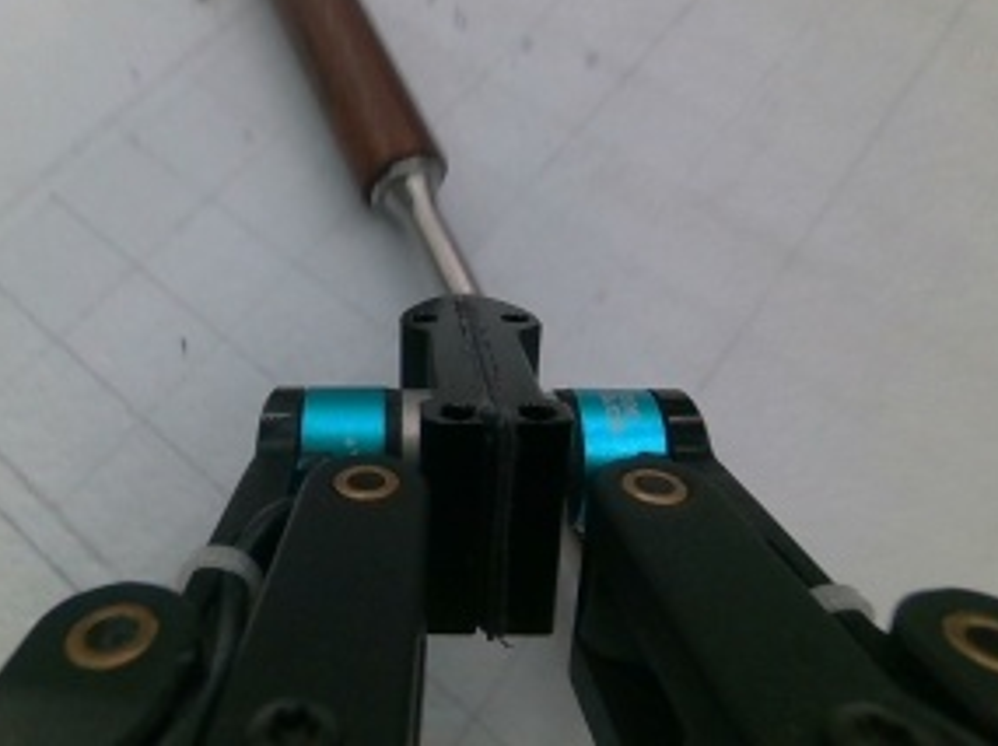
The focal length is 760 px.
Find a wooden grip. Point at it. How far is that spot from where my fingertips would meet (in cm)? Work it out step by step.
Where the fingertips would meet: pixel (453, 376), depth ~ 11.4 cm
Wooden grip: pixel (369, 106), depth ~ 14.2 cm
Ahead = object depth - fingertip depth = 14.2 - 11.4 = 2.8 cm
Right of the fingertips ~ -1.3 cm
Down from the fingertips ~ -4.8 cm
Distance = sqrt(ahead**2 + right**2 + down**2) = sqrt(2.8**2 + (-1.3)**2 + (-4.8)**2) = 5.7 cm
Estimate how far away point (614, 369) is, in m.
0.132
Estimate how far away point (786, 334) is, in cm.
13.4
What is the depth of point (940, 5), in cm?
16.8
